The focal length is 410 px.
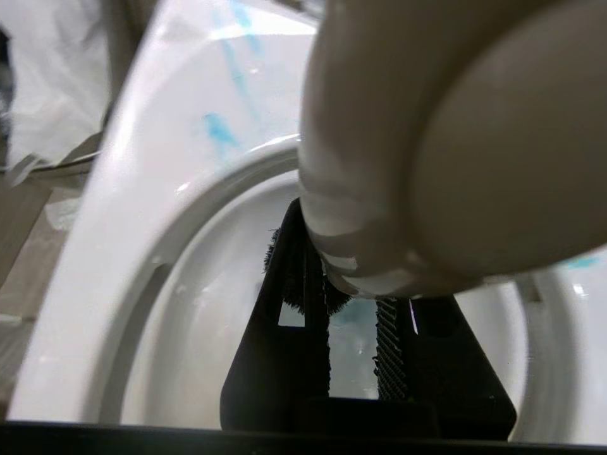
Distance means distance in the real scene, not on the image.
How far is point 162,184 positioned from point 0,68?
295 mm

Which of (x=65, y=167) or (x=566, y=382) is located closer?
(x=566, y=382)

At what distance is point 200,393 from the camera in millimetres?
376

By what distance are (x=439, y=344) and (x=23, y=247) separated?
2.638 ft

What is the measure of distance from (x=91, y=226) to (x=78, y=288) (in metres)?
0.04

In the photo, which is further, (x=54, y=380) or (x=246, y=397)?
(x=54, y=380)

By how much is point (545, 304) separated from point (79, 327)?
0.30 meters

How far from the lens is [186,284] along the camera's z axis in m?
0.34

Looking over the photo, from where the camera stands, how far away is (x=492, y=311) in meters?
0.31

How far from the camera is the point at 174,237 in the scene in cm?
28.6

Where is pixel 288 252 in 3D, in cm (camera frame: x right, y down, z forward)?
(-0.4, 0.6, 10.6)

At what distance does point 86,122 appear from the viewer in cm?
39.6

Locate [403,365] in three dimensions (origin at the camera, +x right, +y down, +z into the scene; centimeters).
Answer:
(2.0, 2.7, 8.0)

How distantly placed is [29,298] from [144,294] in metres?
0.54

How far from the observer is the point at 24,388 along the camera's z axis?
247 millimetres

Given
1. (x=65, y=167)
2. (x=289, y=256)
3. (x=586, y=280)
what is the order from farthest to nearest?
(x=65, y=167)
(x=586, y=280)
(x=289, y=256)

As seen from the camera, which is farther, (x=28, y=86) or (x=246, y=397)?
(x=28, y=86)

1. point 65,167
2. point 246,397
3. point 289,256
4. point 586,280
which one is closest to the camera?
point 246,397

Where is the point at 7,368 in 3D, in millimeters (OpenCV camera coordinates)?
(-428, 204, 593)

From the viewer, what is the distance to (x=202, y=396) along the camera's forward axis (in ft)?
1.24

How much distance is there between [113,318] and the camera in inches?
10.13

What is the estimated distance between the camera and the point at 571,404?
0.808 feet

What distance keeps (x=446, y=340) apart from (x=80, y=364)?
244mm
